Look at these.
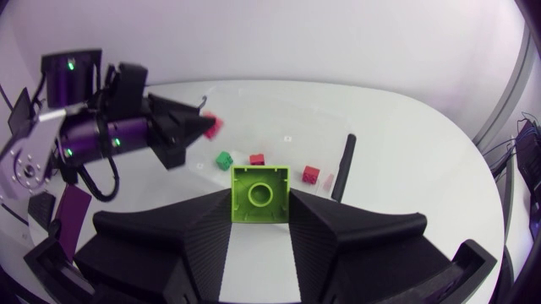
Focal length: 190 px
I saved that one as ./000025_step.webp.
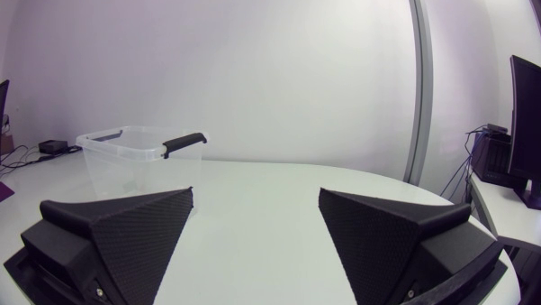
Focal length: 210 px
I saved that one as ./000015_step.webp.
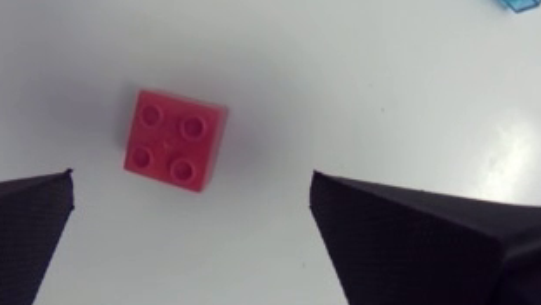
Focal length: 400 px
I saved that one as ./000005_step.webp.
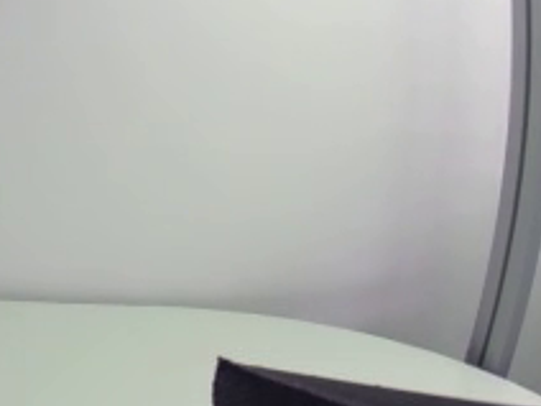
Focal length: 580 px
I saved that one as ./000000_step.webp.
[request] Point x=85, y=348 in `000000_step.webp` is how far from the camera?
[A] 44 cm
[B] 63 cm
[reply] [B] 63 cm
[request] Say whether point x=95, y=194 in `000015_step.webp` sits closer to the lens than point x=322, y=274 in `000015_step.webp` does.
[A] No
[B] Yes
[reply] [A] No
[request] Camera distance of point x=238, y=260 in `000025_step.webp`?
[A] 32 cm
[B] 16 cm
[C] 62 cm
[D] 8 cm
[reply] [A] 32 cm
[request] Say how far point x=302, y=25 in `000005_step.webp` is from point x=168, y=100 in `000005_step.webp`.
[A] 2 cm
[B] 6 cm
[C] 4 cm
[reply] [B] 6 cm
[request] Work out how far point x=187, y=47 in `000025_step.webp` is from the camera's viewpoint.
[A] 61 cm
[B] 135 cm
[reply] [A] 61 cm
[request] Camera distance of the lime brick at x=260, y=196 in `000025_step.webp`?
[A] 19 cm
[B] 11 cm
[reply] [B] 11 cm
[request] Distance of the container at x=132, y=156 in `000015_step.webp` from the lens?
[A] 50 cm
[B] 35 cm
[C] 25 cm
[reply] [C] 25 cm
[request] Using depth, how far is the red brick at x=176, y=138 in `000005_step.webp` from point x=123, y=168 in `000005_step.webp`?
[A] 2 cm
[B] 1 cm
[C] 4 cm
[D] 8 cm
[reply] [C] 4 cm
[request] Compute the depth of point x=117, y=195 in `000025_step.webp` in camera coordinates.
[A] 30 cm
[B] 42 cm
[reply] [B] 42 cm
